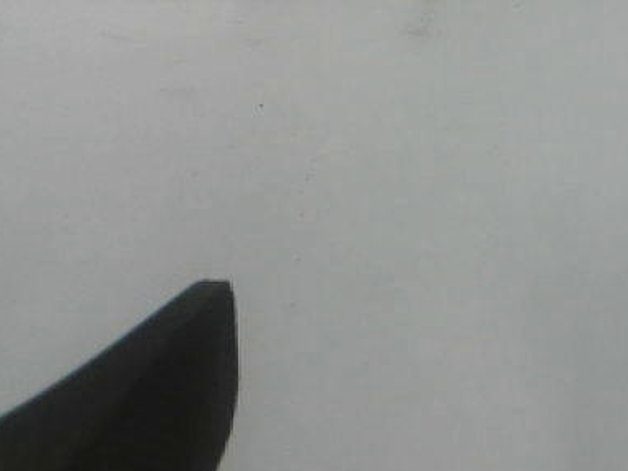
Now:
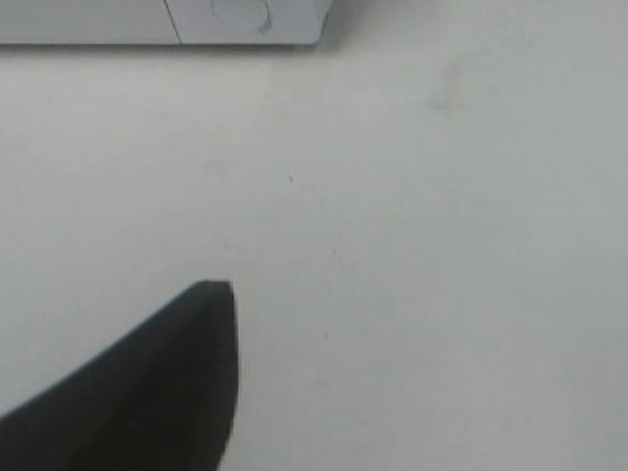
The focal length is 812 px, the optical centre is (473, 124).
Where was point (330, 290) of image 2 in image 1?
[301, 220]
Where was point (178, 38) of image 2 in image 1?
out of view
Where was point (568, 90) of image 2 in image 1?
[547, 19]
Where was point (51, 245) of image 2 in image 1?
[11, 173]
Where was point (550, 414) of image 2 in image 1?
[523, 342]
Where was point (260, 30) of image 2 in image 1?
out of view
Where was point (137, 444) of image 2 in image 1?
on the gripper
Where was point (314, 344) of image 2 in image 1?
[284, 273]
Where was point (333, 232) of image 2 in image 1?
[304, 161]
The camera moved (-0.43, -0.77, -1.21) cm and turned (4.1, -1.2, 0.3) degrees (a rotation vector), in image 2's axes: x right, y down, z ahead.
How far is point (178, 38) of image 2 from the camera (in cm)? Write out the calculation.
In image 1: out of view, so can't triangulate
Depth ≈ 53.7 cm
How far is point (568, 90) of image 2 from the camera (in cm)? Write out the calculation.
In image 1: (547, 19)
Lens distortion: small
With the camera's turn undone = (547, 19) rotated by (-4.1, 1.2, -0.3) degrees = (563, 77)
Disparity in y = 77 - 90 = -13 px
Pixels from centre = 77 - 124 = -47 px
Depth = (focal length * move down - pixels from centre * move ahead) / disparity = (812 * (-0.77) - (-47) * (-1.21)) / (-13) = (-625.24 - 56.87) / (-13) = -682.11 / (-13) = 52.5 cm
